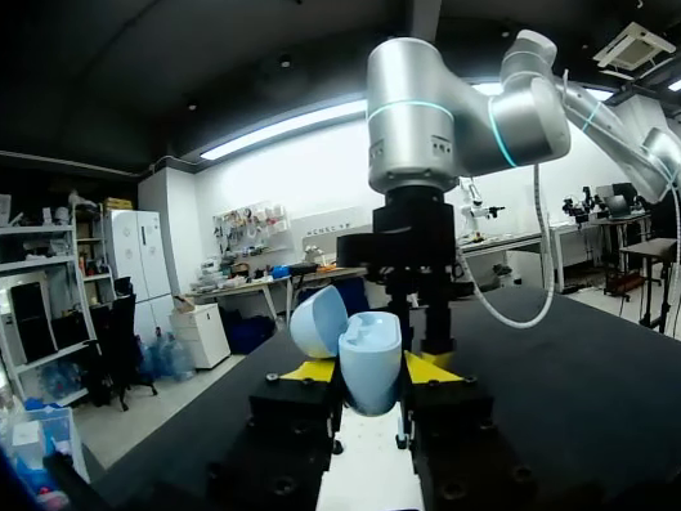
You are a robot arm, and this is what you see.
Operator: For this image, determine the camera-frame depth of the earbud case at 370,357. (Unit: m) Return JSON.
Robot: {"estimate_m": 0.10}
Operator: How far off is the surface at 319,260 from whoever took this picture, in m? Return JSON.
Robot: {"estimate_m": 3.11}
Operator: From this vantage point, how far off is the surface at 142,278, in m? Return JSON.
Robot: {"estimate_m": 2.61}
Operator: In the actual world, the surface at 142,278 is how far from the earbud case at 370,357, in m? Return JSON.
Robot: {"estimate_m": 3.48}
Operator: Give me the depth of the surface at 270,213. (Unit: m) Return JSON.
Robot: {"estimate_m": 3.35}
